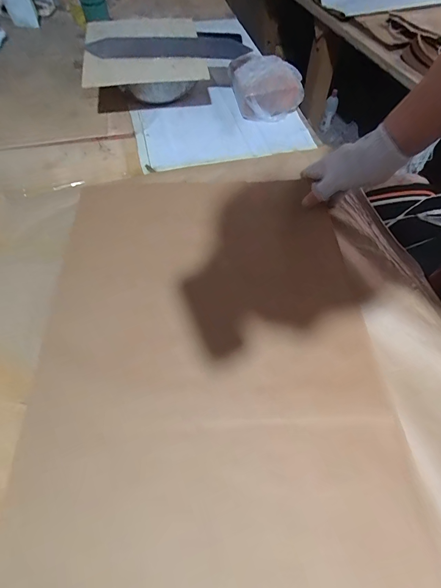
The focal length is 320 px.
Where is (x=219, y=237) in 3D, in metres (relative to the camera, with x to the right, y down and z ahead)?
(-0.002, -0.078, 0.446)

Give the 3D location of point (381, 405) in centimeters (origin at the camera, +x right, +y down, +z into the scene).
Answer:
(16.5, 11.4, 32.9)

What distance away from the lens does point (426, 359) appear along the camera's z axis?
15.30 inches

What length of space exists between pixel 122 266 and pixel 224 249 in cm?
13.6

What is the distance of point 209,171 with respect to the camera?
58.9 cm

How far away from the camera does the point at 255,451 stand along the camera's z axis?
300 mm

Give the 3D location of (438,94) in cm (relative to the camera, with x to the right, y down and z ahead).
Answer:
(25.4, -23.2, 37.4)

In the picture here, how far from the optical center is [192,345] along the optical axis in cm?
35.8

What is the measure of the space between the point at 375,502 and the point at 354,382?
0.348ft

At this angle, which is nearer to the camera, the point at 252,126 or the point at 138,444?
the point at 138,444

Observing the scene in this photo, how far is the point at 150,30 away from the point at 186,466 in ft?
2.97

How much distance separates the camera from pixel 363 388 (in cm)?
33.7

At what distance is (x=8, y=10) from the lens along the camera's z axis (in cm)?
119.2

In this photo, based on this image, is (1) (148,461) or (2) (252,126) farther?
(2) (252,126)

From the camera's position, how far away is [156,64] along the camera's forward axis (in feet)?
2.12

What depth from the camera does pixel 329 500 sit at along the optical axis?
28.3 cm

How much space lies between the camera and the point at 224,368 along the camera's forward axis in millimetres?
345

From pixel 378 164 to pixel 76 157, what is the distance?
0.53m

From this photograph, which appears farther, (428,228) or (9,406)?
(428,228)

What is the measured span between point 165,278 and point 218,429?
189 mm

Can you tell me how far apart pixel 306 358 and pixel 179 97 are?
620mm

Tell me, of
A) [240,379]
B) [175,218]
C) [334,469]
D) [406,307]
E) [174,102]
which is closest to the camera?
[334,469]

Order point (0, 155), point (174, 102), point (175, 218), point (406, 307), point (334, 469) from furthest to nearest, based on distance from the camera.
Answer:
point (174, 102) → point (0, 155) → point (175, 218) → point (406, 307) → point (334, 469)
